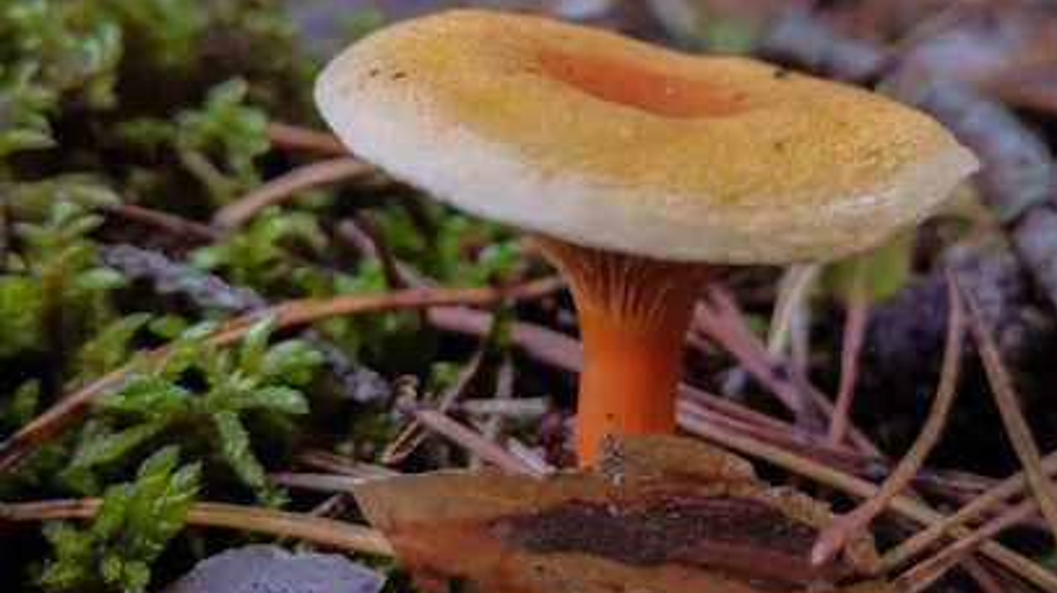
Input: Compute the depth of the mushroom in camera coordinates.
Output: Relative to the camera, the mushroom sits at a depth of 10.5 cm.
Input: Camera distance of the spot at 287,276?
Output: The photo places the spot at 287,276 at a depth of 14.9 cm.
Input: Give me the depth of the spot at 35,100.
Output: Seen from the camera, the spot at 35,100 lies at a depth of 14.6 cm.
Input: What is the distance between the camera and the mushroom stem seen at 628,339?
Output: The distance between the lens and the mushroom stem seen at 628,339 is 12.7 cm.
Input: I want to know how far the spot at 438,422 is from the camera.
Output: The spot at 438,422 lies at roughly 13.7 cm from the camera.
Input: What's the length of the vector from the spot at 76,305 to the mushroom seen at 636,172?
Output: The straight-line distance between the spot at 76,305 and the mushroom seen at 636,172 is 5.5 cm.
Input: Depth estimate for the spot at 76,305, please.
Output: From the viewpoint of this photo, the spot at 76,305 is 13.7 cm away.
